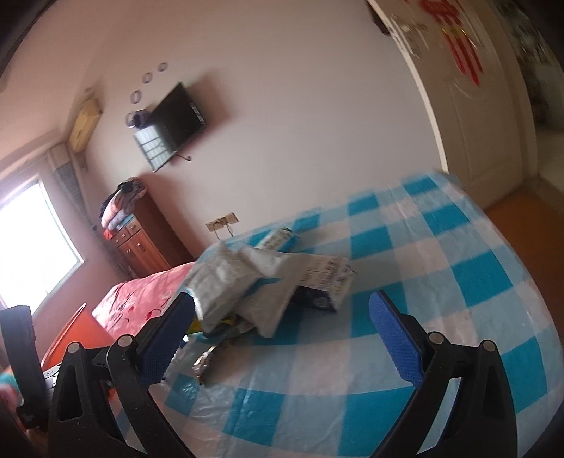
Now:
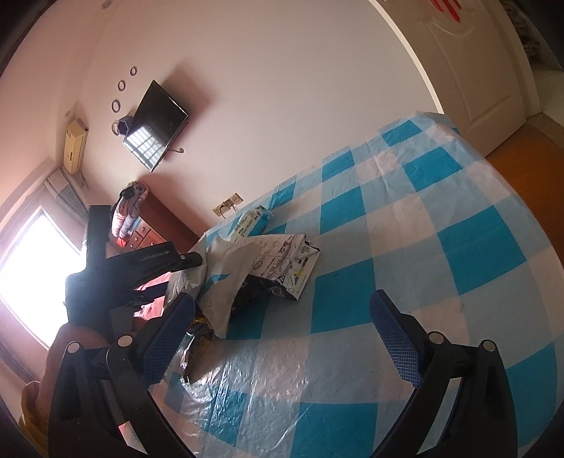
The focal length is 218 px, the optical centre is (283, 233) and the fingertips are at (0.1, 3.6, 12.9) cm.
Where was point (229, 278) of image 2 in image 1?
[282, 282]
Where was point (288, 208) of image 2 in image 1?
[315, 234]
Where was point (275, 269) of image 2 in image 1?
[325, 282]
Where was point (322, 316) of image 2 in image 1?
[361, 324]
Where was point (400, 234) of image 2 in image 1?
[422, 265]
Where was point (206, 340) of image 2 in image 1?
[229, 344]
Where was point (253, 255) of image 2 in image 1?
[303, 268]
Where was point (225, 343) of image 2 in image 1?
[254, 348]
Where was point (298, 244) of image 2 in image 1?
[343, 264]
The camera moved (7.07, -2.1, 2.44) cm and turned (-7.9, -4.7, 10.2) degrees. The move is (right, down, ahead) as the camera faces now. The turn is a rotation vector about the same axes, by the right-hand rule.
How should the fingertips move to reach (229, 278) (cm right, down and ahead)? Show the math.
Same point in image 1: (282, 282)
Lens distortion: small
Without the rotation = (282, 282) rotated by (7.9, 4.7, -10.2) degrees = (306, 249)
Shift in x = 306 - 229 = 77 px
Pixels from centre = 306 - 283 = 23 px
Depth = (focal length * move right - pixels from centre * move ahead) / shift = (218 * 7.07 - 23 * 2.44) / 77 = (1541.26 - 56.12) / 77 = 1485.14 / 77 = 19.3 cm
Right of the camera ~ -5.0 cm
Down from the camera ~ 4.1 cm
Offset = (right, down, depth) - fingertips = (-5.0, 4.1, 19.3) - (0.1, 3.6, 12.9) = (-5.1, 0.5, 6.4) cm
Between the fingers? no
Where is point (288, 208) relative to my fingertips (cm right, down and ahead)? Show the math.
Same point in image 1: (315, 234)
Lens distortion: small
Without the rotation = (315, 234) rotated by (7.9, 4.7, -10.2) degrees = (331, 196)
Shift in x = 331 - 288 = 43 px
Pixels from centre = 331 - 283 = 48 px
Depth = (focal length * move right - pixels from centre * move ahead) / shift = (218 * 7.07 - 48 * 2.44) / 43 = (1541.26 - 117.12) / 43 = 1424.14 / 43 = 33.1 cm
Right of the camera = (x - centre x) * depth / focal length = (288 - 283) * 33.1 / 218 = 0.8 cm
Down from the camera = (y - centre y) * depth / focal length = (208 - 233) * 33.1 / 218 = -3.8 cm
Offset = (right, down, depth) - fingertips = (0.8, -3.8, 33.1) - (0.1, 3.6, 12.9) = (0.7, -7.4, 20.2) cm
Between the fingers? no
